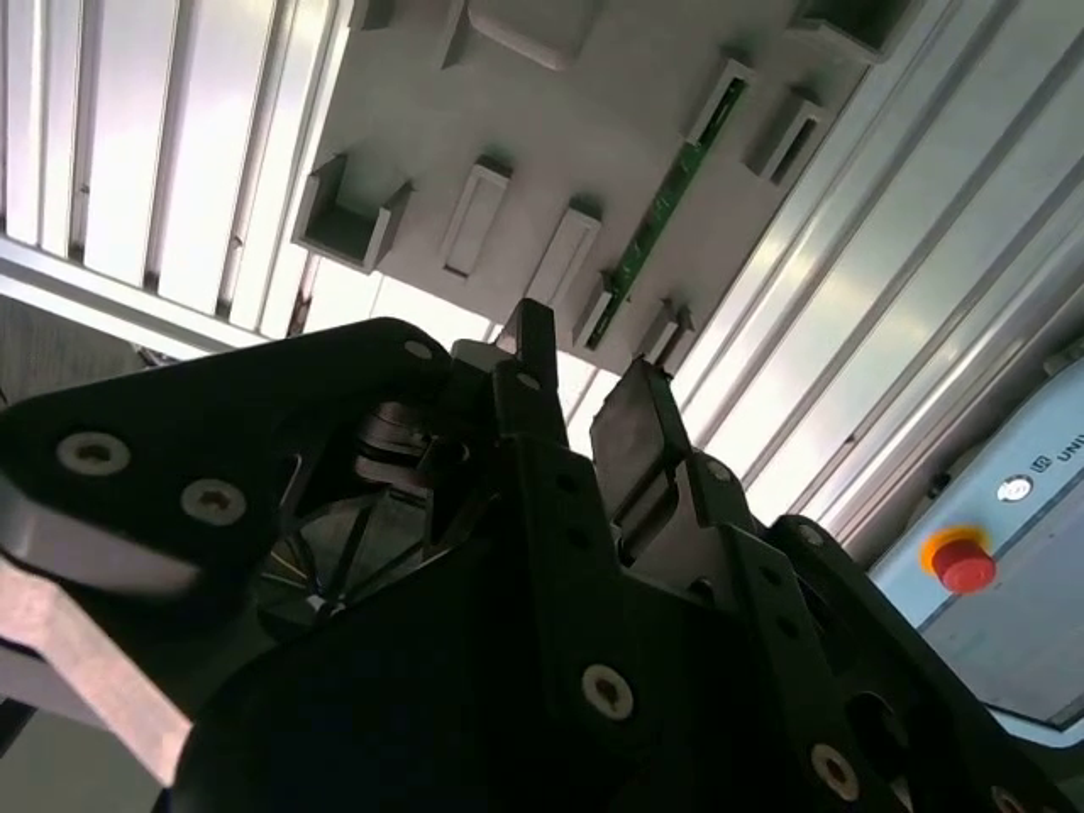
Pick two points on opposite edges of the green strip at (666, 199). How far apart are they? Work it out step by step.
Real size ≈ 12.6 cm
Edges: (591, 332), (735, 79)
Size in the image = √((735 - 591)² + (332 - 79)²) = 291 px
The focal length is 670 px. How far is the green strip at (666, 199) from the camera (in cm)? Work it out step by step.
Depth = focal length × real size / size in the image = 670 × 12.6 / 291 = 29.0 cm
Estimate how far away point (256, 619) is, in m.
0.07
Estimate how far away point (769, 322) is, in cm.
35.5
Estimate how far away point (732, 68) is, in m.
0.27
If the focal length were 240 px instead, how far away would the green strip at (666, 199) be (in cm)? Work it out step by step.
Depth = focal length × real size / size in the image = 240 × 12.6 / 291 = 10.4 cm
